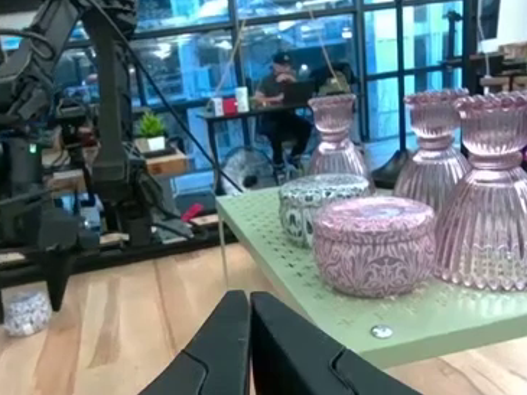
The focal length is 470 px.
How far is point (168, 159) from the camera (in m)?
1.74
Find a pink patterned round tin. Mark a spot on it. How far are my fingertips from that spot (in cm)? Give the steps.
Where the fingertips would meet: at (257, 317), depth ≈ 10.9 cm
Pink patterned round tin: at (374, 231), depth ≈ 22.6 cm
Forward = object depth - fingertip depth = 22.6 - 10.9 = 11.7 cm
Right of the fingertips ≈ 6.8 cm
Down from the fingertips ≈ -2.2 cm
Distance = √(forward² + right² + down²) = √(11.7² + 6.8² + (-2.2)²) = 13.7 cm
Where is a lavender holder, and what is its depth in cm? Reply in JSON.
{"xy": [319, 189], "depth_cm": 30.5}
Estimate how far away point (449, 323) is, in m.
0.21
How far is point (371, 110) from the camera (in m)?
4.90
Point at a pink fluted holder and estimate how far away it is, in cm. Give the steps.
Position in the image: (498, 240)
Opposite edges: (501, 94), (501, 290)
Apparent size = 290 - 94 = 196 px
Real size ≈ 9.6 cm
Distance from the camera = focal length · real size / apparent size = 470 · 9.6 / 196 = 23.0 cm
